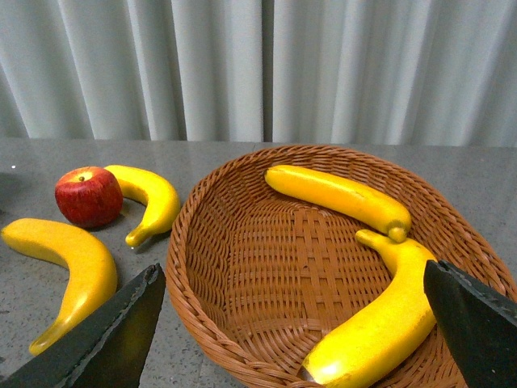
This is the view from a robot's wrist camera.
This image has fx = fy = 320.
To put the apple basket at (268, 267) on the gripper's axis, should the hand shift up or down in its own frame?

Down.

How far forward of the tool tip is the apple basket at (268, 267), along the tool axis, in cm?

16.1 cm.

